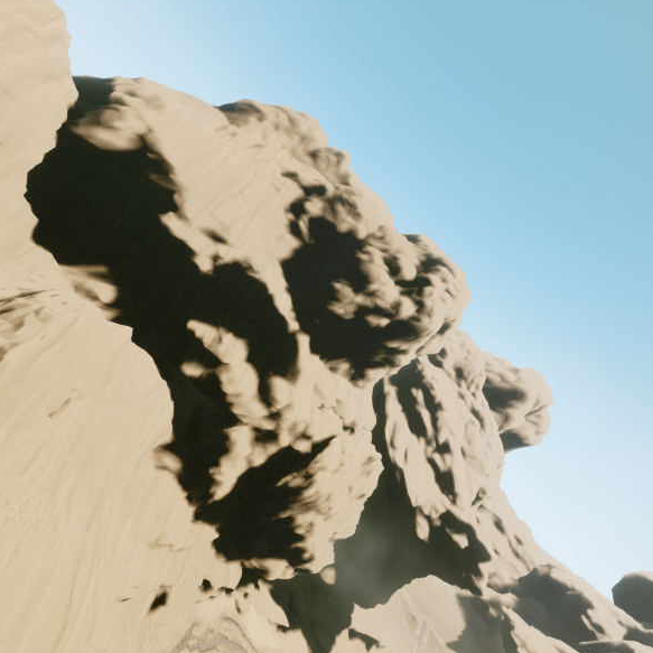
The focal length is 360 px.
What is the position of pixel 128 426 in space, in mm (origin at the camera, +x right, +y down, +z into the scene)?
(-11997, 6020, 21460)

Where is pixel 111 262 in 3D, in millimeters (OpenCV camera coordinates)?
(-16791, -5000, 27636)

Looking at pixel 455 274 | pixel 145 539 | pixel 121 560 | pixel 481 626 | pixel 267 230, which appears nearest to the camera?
pixel 121 560

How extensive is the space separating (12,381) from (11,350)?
1298 millimetres

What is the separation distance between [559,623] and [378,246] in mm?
83197

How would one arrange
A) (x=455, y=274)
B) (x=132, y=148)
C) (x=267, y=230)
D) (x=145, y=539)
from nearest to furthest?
1. (x=145, y=539)
2. (x=132, y=148)
3. (x=267, y=230)
4. (x=455, y=274)

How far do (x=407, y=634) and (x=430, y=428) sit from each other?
3619 cm

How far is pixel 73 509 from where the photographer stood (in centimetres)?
1489

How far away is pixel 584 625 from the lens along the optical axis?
213 feet

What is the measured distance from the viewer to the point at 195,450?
1065 inches

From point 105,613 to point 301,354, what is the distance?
20.0 m

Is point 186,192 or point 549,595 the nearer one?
point 186,192

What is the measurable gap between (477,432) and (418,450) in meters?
12.3

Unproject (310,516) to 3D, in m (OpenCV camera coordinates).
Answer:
(-1.35, 16.27, 30.67)

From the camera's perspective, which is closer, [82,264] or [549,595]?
[82,264]

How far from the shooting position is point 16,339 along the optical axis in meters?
14.9

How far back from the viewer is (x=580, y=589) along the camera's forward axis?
235ft

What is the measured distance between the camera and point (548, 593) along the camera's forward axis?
7754 centimetres

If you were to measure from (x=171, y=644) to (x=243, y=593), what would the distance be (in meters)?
10.8

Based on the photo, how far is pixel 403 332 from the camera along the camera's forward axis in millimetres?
33970

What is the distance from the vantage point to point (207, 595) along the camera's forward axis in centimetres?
2744

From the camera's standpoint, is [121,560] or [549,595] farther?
[549,595]

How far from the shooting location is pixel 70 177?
2589cm
